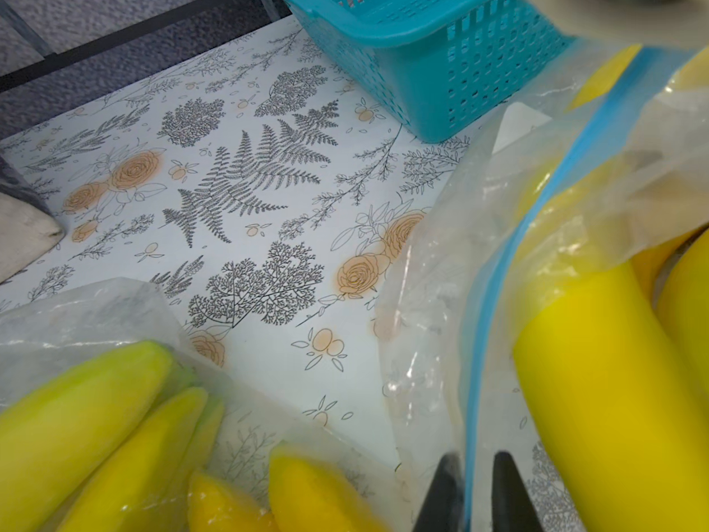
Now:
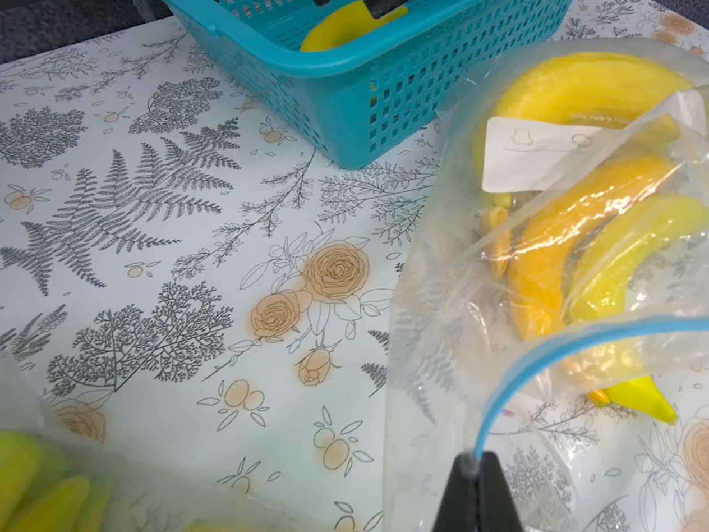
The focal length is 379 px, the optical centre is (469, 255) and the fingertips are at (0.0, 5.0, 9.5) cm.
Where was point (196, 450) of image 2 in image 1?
[287, 383]
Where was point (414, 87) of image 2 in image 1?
[492, 58]
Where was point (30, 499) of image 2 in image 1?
[165, 397]
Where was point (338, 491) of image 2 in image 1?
[400, 438]
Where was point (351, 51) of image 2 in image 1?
[426, 19]
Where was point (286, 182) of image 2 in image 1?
[375, 156]
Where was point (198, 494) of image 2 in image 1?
[287, 420]
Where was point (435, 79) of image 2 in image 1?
[514, 50]
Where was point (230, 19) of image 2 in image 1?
[330, 4]
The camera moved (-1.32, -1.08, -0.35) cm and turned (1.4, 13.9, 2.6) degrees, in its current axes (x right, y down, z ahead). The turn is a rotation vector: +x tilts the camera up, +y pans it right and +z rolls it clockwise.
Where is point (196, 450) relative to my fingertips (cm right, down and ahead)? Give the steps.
In image 1: (287, 383)
Lens distortion: small
With the camera's turn undone = (287, 383) rotated by (-1.4, -13.9, -2.6) degrees = (161, 428)
Disparity in x = 161 - 196 = -35 px
Pixels from centre = 161 - 469 = -308 px
Depth = (focal length · move right - pixels from centre · move ahead) / disparity = (379 · (-1.32) - (-308) · (-0.35)) / (-35) = (-500.28 - 107.8) / (-35) = -608.08 / (-35) = 17.4 cm
Right of the camera ≈ -12.6 cm
Down from the camera ≈ 8.4 cm
Offset = (right, down, depth) - fingertips = (-12.6, 8.4, 17.4) - (0.0, 5.0, 9.5) = (-12.6, 3.4, 7.9) cm
If I closed now, would that point be between the fingertips? no
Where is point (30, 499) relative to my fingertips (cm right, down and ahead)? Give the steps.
In image 1: (165, 397)
Lens distortion: small
With the camera's turn undone = (165, 397) rotated by (-1.4, -13.9, -2.6) degrees = (-23, 470)
Disparity in x = -23 - 30 = -53 px
Pixels from centre = -23 - 469 = -492 px
Depth = (focal length · move right - pixels from centre · move ahead) / disparity = (379 · (-1.32) - (-492) · (-0.35)) / (-53) = (-500.28 - 172.2) / (-53) = -672.48 / (-53) = 12.7 cm
Right of the camera ≈ -14.8 cm
Down from the camera ≈ 7.6 cm
Offset = (right, down, depth) - fingertips = (-14.8, 7.6, 12.7) - (0.0, 5.0, 9.5) = (-14.8, 2.6, 3.2) cm
If I closed now, would that point be between the fingertips? no
